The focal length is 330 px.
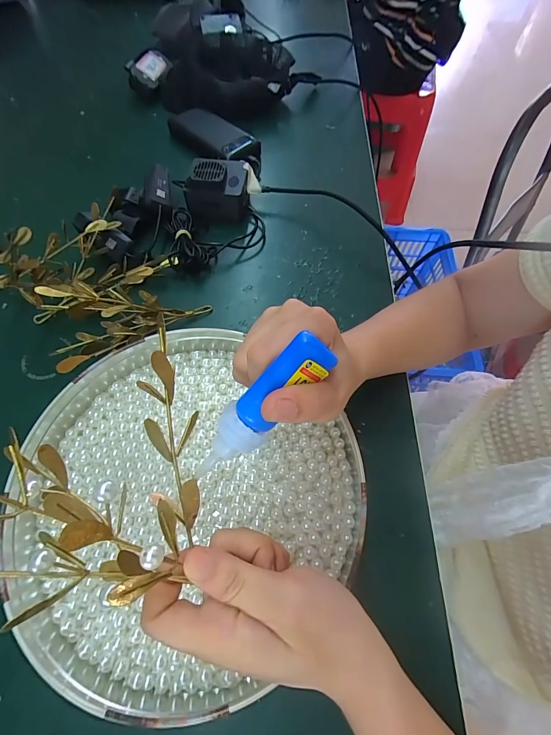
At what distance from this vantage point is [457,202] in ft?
5.523

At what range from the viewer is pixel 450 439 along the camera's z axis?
14.62 inches

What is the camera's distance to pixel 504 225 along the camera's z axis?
3.191 ft

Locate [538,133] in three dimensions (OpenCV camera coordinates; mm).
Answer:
(663, -594, 842)

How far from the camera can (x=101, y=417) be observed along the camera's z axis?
312 mm

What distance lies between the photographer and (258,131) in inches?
21.63

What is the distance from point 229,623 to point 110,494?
0.574ft

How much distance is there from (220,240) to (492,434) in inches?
15.19

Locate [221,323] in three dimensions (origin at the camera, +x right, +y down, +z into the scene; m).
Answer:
(-0.064, -0.051, 0.381)

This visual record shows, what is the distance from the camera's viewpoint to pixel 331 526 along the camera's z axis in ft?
0.894

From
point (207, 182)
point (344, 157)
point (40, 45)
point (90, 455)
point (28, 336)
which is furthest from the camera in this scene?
point (40, 45)

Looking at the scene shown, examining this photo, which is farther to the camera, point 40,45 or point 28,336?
point 40,45

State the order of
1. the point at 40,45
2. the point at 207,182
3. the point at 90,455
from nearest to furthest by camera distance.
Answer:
1. the point at 90,455
2. the point at 207,182
3. the point at 40,45

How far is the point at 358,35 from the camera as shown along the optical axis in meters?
0.993

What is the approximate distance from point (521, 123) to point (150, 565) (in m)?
0.896

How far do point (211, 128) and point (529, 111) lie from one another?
1.975ft

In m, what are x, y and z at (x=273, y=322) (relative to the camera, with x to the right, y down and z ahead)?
(-0.002, -0.027, 0.195)

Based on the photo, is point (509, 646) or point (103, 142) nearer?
point (509, 646)

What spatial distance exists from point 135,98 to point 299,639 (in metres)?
0.777

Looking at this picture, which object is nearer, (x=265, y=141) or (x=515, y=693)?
(x=515, y=693)

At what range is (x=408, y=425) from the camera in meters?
0.336

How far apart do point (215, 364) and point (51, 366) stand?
0.586 feet

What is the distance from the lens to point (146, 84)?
0.559 metres
